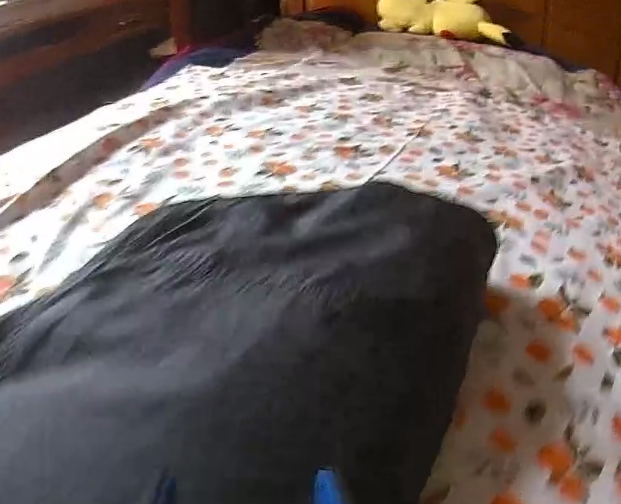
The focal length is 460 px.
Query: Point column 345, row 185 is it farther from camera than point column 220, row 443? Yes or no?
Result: yes
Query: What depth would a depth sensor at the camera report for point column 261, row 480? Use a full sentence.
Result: Point column 261, row 480 is at a depth of 14.5 cm.
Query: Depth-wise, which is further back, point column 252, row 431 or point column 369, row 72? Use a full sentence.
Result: Between point column 252, row 431 and point column 369, row 72, the object deeper in the scene is point column 369, row 72.
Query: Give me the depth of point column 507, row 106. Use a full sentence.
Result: Point column 507, row 106 appears at a camera distance of 95.3 cm.
